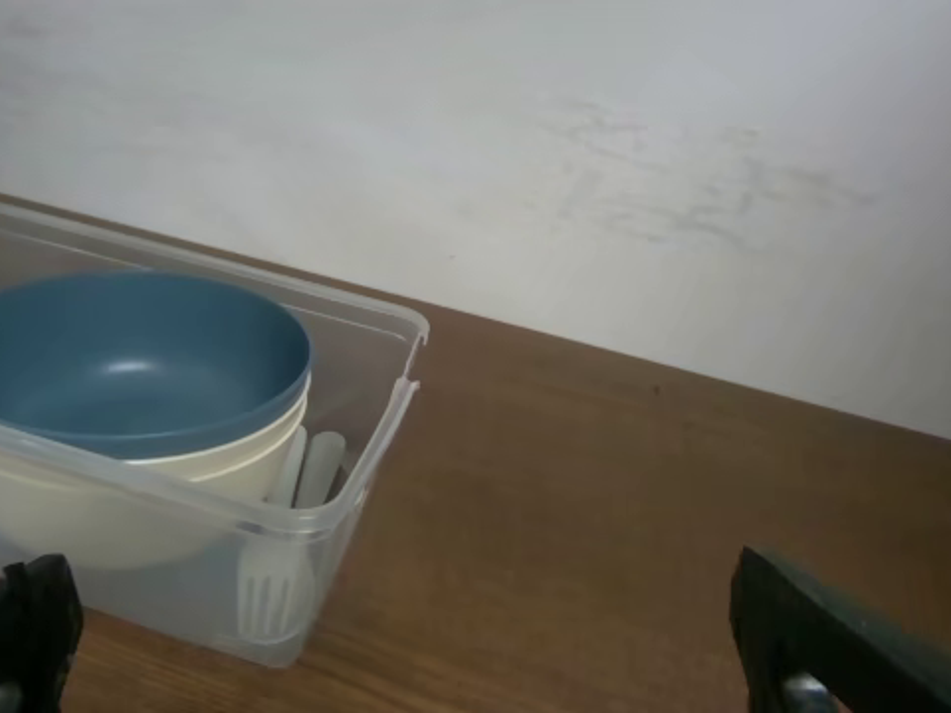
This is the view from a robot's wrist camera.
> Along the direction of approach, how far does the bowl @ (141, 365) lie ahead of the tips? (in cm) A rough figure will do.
26 centimeters
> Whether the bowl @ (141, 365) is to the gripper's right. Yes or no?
no
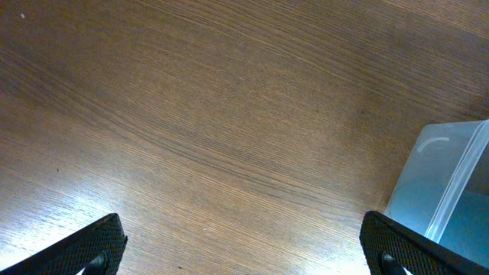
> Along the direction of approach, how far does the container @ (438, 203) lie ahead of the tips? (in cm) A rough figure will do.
9 centimeters
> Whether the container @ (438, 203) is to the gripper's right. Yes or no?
yes
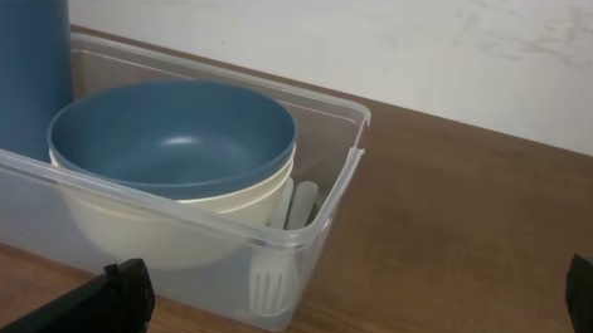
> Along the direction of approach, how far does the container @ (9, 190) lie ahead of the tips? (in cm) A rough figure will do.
14 centimeters
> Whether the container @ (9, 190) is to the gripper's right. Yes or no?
no
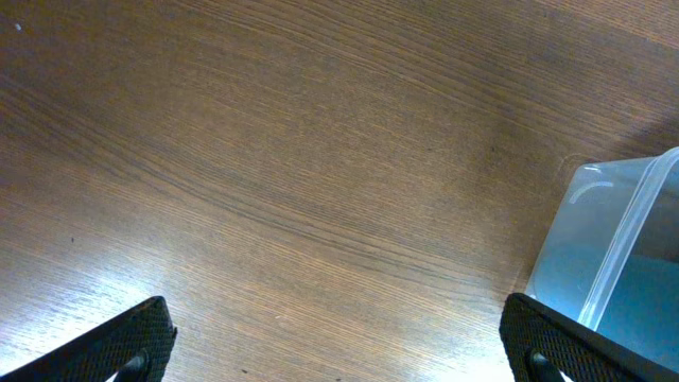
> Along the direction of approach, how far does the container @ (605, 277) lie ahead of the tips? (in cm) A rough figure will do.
9 centimeters
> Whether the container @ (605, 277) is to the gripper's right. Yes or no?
yes
